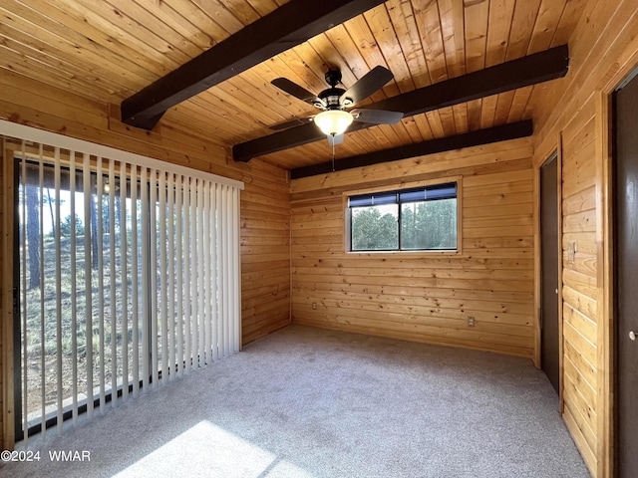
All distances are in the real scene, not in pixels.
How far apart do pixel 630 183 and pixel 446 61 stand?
1338mm

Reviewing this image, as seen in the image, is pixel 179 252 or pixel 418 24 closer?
pixel 418 24

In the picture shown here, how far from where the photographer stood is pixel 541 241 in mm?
2775

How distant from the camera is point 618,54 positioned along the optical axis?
129 cm

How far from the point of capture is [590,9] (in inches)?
57.6

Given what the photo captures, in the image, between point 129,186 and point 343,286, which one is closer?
point 129,186

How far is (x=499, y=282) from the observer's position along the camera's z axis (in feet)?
10.4

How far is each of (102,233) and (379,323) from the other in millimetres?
3356

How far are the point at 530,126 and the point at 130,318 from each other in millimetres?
4433

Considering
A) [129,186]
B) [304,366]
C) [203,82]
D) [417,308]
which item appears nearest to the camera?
[203,82]

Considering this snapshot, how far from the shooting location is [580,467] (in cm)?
156

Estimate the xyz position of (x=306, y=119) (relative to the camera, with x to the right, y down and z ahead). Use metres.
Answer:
(-0.09, -0.89, 2.02)

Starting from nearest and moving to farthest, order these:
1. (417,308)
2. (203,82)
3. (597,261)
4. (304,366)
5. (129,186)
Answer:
(597,261) < (203,82) < (129,186) < (304,366) < (417,308)

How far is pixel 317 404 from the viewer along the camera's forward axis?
223cm

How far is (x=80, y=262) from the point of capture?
2104 mm

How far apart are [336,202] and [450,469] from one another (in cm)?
328

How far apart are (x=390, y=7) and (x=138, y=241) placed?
2579 mm

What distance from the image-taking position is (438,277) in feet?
11.4

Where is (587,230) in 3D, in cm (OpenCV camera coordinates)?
(161, -5, 163)

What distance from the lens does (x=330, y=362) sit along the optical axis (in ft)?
9.91

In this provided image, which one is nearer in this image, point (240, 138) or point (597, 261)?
point (597, 261)

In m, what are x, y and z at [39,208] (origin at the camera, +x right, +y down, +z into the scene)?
(-1.96, -0.21, 1.90)

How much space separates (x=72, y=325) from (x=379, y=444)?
2369 mm
